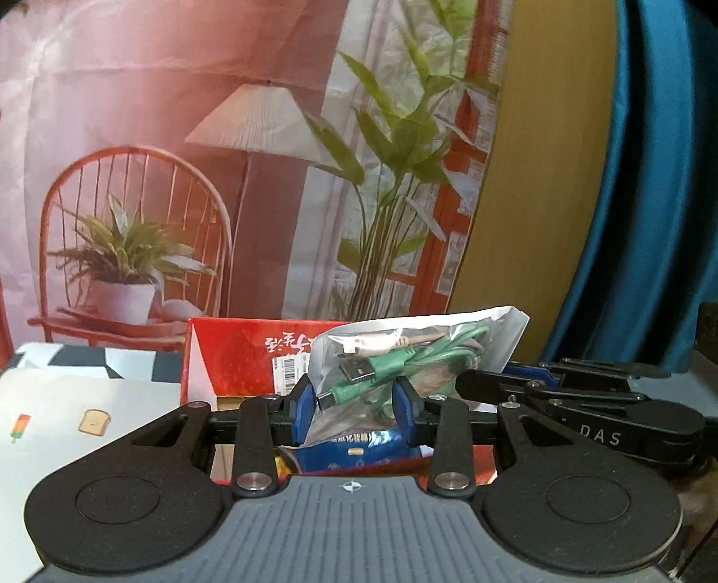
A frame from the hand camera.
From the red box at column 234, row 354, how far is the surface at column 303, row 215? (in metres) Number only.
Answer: 0.313
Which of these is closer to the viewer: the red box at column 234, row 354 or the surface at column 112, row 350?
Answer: red box at column 234, row 354
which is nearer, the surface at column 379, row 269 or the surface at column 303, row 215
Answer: surface at column 303, row 215
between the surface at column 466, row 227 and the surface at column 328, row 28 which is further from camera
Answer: surface at column 466, row 227
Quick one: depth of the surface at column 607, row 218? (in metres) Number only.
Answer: 0.589
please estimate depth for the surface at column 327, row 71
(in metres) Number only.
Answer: 0.493
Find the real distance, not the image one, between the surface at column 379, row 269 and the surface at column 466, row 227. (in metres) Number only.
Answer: 0.227
